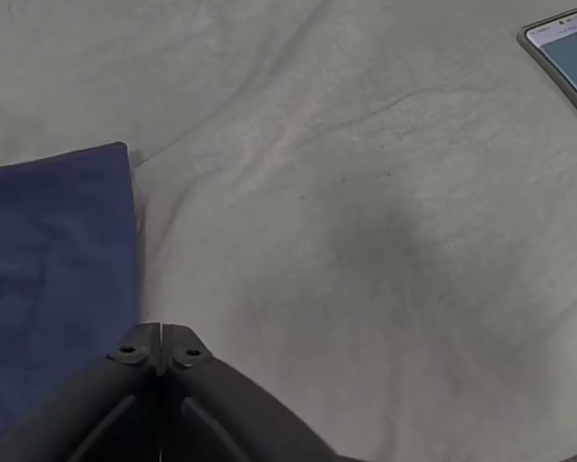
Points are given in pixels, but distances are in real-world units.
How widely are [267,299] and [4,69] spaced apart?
0.393 m

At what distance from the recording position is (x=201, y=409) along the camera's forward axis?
79 mm

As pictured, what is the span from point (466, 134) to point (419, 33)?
9.1 centimetres

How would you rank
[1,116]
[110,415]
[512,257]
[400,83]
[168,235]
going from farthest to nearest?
[1,116] → [400,83] → [168,235] → [512,257] → [110,415]

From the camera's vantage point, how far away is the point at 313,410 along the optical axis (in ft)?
0.572

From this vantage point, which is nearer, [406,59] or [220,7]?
[406,59]

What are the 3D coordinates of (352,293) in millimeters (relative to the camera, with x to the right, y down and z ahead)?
(30, 29, 195)

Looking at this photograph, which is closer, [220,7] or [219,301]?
[219,301]

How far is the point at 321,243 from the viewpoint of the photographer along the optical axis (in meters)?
0.210

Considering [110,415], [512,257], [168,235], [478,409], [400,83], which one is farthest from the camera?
[400,83]

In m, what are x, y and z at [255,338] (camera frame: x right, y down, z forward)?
(-0.013, 0.049, 0.191)

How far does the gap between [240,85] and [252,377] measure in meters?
0.187

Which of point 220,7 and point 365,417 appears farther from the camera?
point 220,7

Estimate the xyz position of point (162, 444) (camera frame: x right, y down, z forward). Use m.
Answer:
(-0.027, 0.054, 0.093)

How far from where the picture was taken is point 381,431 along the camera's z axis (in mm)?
166

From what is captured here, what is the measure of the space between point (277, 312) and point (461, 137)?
0.137 m

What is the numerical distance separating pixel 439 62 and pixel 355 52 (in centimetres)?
5.8

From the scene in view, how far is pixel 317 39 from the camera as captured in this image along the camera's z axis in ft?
0.910

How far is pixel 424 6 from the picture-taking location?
0.276 m

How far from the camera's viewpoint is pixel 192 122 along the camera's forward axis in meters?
0.262

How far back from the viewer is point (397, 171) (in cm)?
22.1

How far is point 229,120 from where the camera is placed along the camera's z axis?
0.255m

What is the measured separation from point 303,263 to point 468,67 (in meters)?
0.166
